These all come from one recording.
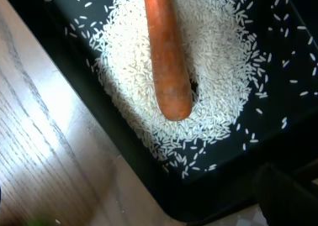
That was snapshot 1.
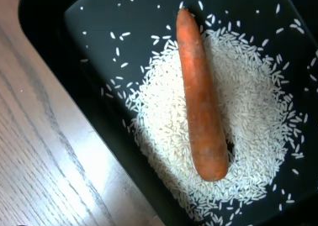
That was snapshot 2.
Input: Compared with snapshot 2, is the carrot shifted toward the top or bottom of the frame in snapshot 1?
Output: Top.
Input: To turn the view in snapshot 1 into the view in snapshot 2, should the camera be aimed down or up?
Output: Up.
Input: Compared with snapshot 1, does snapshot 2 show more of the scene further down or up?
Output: Up.
